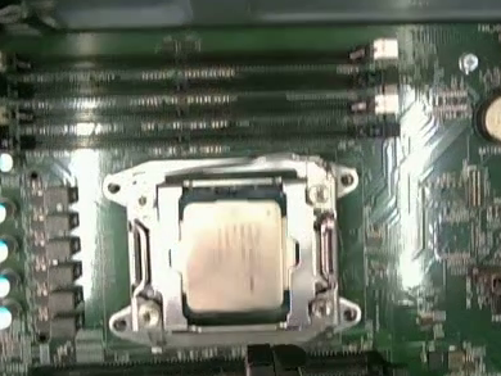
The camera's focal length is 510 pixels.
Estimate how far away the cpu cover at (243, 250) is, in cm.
20.3
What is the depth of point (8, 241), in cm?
20.0
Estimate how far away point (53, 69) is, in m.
0.200
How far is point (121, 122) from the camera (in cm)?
20.3
